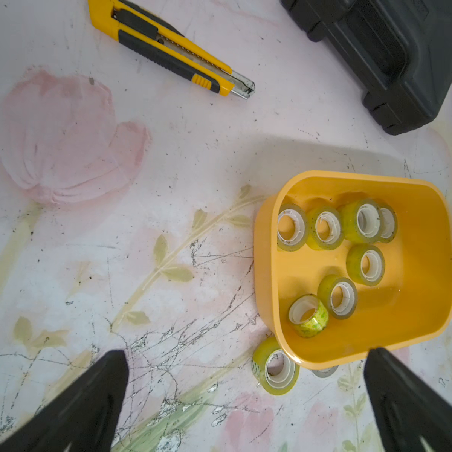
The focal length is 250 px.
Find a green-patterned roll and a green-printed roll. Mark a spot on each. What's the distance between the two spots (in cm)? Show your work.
Green-patterned roll: at (325, 220), depth ≈ 29.8 cm
Green-printed roll: at (370, 277), depth ≈ 30.9 cm
Offset across the image ≈ 8.7 cm
Depth offset = 30.9 - 29.8 = 1.1 cm
Distance = sqrt(offset across the image^2 + depth offset^2) = sqrt(8.7^2 + 1.1^2) = 8.8 cm
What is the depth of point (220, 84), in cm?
24.9
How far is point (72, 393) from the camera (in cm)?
7.2
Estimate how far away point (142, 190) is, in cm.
23.2
